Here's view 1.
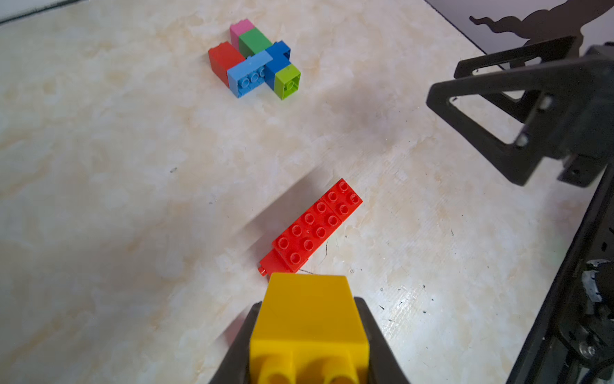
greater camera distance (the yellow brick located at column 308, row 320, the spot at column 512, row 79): spot at column 512, row 79
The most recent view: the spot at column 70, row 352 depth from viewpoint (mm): 207
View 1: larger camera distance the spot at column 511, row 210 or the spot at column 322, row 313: spot at column 511, row 210
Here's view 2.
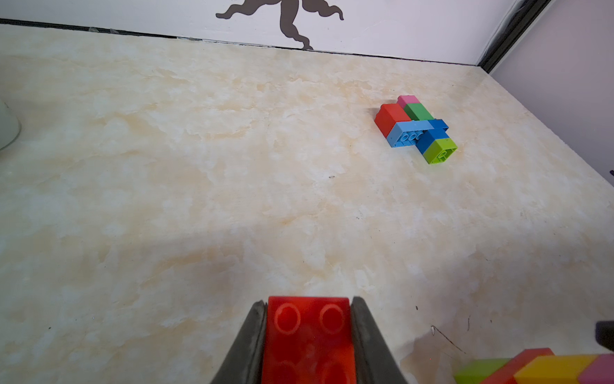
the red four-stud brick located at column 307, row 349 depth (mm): 81
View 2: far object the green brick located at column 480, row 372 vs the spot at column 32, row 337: green brick located at column 480, row 372
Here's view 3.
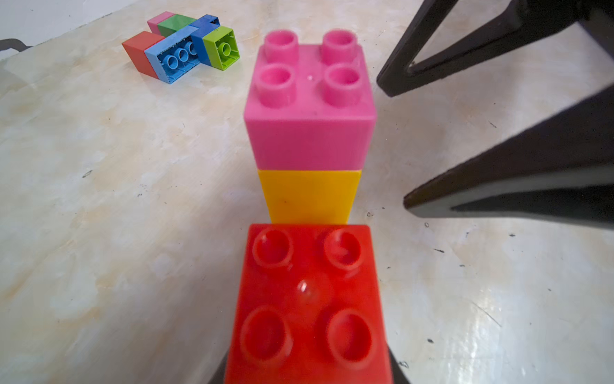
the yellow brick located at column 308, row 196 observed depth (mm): 82
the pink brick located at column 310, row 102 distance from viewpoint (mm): 58
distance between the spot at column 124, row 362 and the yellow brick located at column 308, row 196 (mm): 138
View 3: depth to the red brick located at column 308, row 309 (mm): 58
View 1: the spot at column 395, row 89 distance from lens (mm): 382
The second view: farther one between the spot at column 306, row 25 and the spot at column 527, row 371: spot at column 306, row 25
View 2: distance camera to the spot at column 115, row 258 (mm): 196
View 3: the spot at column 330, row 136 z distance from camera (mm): 60
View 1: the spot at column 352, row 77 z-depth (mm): 372
